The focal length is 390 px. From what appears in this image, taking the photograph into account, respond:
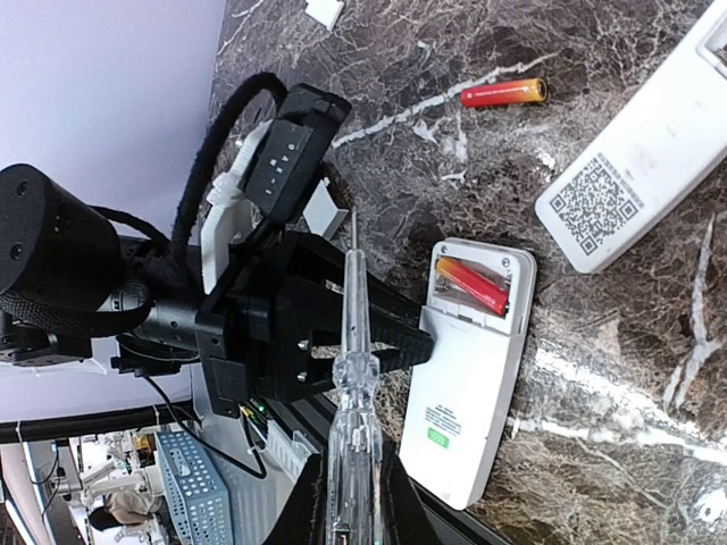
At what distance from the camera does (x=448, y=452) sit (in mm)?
179

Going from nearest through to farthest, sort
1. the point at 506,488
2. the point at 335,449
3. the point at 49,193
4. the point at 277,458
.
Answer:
the point at 335,449
the point at 49,193
the point at 506,488
the point at 277,458

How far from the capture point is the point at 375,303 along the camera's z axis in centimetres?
19.9

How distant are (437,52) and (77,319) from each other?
229mm

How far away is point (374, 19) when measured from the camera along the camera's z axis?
0.760ft

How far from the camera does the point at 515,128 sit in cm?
16.1

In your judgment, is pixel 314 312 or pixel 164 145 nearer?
pixel 314 312

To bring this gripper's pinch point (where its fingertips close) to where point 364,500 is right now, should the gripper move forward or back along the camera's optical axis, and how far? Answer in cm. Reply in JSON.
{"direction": "back", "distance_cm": 2.3}

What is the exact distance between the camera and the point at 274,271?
0.17m

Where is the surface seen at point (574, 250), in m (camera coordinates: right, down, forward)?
(0.080, -0.008, 0.124)

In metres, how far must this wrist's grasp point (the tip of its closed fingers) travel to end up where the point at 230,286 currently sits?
0.10

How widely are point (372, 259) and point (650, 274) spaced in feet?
0.54

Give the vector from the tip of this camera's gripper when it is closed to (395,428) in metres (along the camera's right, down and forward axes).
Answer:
(0.027, 0.048, 0.143)

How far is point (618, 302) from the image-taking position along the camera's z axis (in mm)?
128

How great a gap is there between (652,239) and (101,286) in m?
0.23

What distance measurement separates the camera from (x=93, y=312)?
0.15m

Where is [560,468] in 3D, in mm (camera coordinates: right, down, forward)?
(96, 90, 146)

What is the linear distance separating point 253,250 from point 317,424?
194 mm

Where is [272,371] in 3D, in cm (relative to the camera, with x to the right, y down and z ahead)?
(-3.8, 4.6, 17.7)

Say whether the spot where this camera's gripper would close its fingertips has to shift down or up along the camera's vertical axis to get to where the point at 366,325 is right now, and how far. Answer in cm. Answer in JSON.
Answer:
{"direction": "up", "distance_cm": 3.7}

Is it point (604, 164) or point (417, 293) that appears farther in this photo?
point (417, 293)

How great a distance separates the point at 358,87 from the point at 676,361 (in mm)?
246

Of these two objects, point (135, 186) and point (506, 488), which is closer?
point (506, 488)

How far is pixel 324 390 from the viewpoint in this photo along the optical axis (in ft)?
0.61

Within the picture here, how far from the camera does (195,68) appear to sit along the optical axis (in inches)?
21.79

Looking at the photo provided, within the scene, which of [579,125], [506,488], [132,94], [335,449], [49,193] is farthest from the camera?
[132,94]

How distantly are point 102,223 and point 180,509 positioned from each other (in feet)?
2.70
